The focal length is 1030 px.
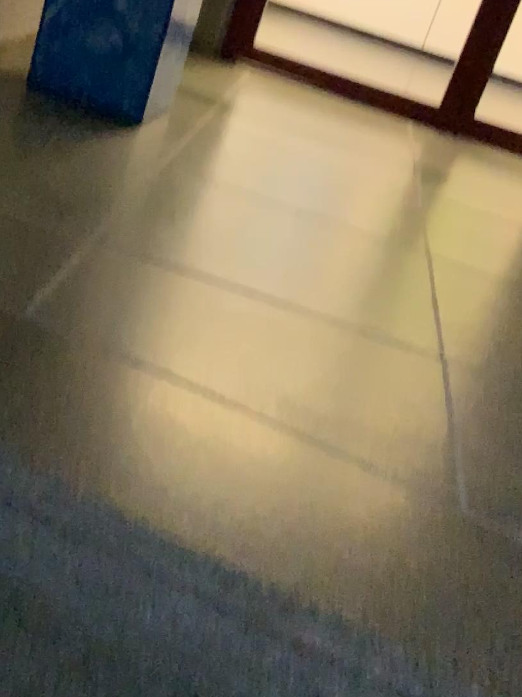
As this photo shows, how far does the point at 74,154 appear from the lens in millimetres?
2509

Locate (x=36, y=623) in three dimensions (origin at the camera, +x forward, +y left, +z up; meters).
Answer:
(1.27, 0.28, -0.34)

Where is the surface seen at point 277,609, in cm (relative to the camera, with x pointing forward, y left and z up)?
(122, -2, -30)

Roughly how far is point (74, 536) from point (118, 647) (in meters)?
0.14

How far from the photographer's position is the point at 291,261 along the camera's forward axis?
2.27 m

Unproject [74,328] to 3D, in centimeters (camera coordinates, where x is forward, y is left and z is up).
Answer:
(165, 30, 3)

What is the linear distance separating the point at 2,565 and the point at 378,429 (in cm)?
64

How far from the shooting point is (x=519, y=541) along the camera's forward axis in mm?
1506

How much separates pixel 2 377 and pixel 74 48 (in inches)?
66.9

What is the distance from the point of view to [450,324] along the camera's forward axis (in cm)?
225

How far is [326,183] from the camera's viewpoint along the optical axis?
9.82 ft

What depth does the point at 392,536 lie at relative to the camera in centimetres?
140

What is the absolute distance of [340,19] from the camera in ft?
14.5

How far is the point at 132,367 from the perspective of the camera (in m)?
1.59

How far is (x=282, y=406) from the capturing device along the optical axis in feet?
5.36
